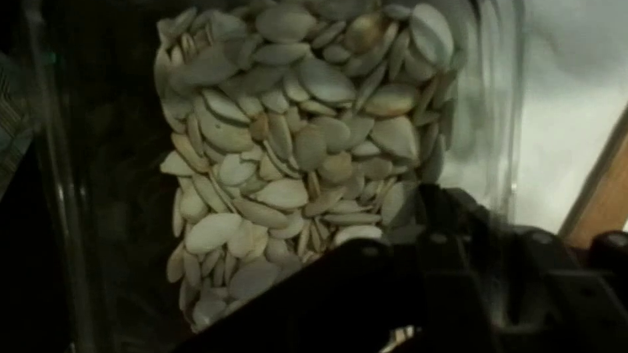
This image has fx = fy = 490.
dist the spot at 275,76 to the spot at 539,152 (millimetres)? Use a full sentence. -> In the real scene, the spot at 275,76 and the spot at 539,152 are separated by 122 mm, point to point.
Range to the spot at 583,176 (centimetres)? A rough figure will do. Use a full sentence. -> From where the picture was taken, the spot at 583,176 is about 21 cm away.
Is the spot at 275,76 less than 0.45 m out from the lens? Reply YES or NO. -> YES
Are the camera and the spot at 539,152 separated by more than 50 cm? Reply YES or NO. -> NO
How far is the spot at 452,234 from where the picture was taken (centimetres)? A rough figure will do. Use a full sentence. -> The camera is separated from the spot at 452,234 by 13 cm.
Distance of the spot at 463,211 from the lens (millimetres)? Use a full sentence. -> The estimated depth of the spot at 463,211 from the camera is 146 mm.
